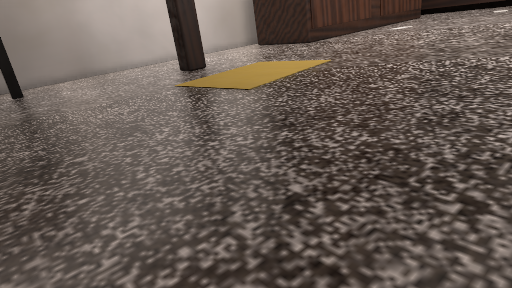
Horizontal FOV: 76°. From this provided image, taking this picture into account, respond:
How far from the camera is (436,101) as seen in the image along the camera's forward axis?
0.436 m

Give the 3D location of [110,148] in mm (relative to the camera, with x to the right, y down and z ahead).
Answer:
(-192, 6, 431)

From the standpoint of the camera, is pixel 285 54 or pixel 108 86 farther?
pixel 285 54

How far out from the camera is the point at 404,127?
0.363m

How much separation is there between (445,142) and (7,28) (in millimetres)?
1410

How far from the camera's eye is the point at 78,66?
1.319 meters

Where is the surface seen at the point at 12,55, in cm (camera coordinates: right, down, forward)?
(-87.5, -31.8, 117.7)

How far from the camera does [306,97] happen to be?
0.549 meters

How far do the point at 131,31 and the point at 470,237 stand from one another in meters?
1.507

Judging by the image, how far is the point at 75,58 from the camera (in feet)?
4.289

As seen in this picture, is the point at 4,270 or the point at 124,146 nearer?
the point at 4,270

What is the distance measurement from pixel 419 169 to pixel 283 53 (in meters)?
1.024

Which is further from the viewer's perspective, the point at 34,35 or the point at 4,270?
the point at 34,35

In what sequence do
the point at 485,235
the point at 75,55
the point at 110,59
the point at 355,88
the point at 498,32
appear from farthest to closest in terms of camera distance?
the point at 110,59 > the point at 75,55 > the point at 498,32 > the point at 355,88 > the point at 485,235

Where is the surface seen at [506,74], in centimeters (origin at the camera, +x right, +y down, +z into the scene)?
(39.7, -11.0, 51.8)

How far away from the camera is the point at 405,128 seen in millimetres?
360

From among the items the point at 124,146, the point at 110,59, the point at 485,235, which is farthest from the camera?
the point at 110,59

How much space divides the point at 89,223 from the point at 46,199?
85 mm

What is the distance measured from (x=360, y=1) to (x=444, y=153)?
158.1cm

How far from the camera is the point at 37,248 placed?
236mm

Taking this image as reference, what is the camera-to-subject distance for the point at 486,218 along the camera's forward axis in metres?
0.203

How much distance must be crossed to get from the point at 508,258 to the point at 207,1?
169.7 centimetres

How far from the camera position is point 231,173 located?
1.021 ft
